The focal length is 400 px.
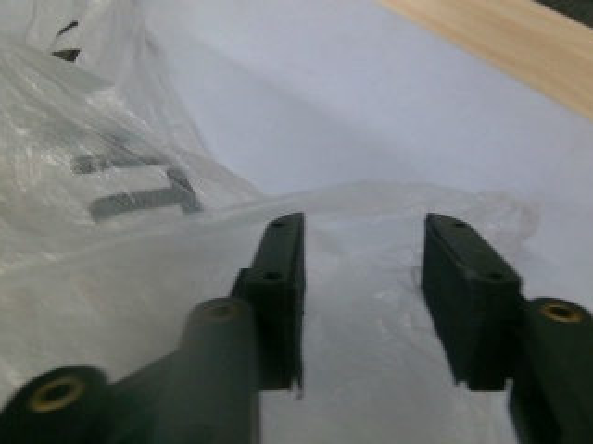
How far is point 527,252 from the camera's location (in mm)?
176

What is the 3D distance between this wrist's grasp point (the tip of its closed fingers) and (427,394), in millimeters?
97

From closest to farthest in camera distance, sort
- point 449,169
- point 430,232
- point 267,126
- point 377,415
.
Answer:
point 430,232 → point 377,415 → point 449,169 → point 267,126

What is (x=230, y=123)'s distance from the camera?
0.782 ft

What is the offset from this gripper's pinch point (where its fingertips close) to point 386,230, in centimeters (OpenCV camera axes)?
(2.6, -0.2, 8.1)

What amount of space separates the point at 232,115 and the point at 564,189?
7.12 inches

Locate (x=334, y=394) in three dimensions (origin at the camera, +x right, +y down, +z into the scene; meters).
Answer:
(0.017, 0.075, 0.172)

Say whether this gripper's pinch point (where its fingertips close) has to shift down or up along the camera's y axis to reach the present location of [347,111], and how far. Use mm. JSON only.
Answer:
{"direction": "up", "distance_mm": 68}

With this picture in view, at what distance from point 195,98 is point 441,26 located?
16.0cm

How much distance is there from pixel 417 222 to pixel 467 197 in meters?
0.028

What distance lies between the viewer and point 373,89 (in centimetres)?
22.3

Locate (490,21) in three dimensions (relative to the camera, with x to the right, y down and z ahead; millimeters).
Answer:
(122, -127, 242)

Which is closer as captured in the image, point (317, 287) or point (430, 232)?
point (430, 232)

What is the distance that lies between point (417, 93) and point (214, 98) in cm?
12.0

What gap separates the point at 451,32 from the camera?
24.3 cm

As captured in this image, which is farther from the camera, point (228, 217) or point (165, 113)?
point (165, 113)

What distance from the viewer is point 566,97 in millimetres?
213

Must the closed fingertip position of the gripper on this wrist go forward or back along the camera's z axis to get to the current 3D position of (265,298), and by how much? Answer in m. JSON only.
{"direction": "back", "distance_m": 0.036}

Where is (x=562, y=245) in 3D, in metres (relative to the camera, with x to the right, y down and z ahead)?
(0.121, 0.011, 0.173)

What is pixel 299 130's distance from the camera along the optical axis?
0.226 meters

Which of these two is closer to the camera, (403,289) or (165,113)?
(403,289)

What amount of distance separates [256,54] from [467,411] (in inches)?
8.87

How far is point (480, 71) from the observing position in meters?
0.212

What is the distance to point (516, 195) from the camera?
0.185 metres

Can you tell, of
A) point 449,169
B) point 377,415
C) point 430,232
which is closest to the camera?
point 430,232

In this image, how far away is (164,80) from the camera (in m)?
0.261

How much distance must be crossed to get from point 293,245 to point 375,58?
179 millimetres
